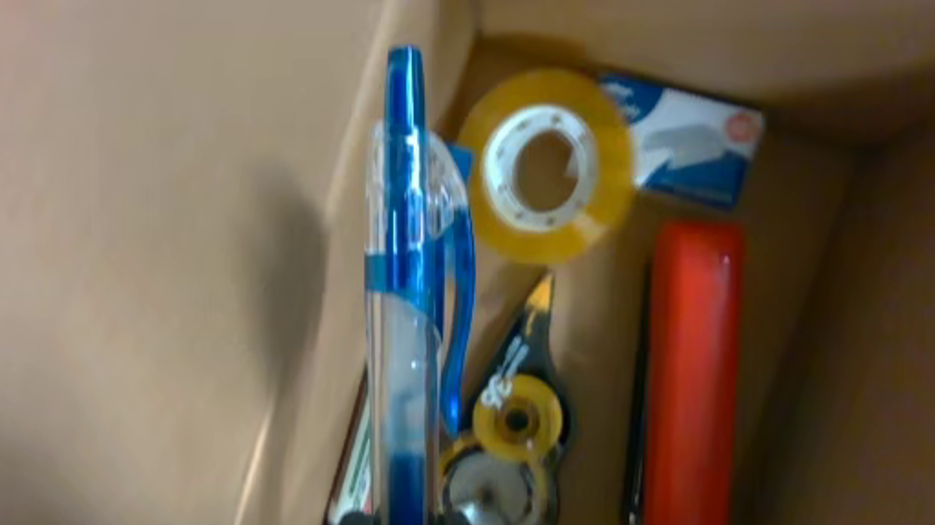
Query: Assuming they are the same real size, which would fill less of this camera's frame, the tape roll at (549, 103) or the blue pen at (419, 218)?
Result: the tape roll
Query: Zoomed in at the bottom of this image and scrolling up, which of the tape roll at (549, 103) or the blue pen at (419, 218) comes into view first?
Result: the blue pen
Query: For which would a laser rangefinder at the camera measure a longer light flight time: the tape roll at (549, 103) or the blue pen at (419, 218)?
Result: the tape roll
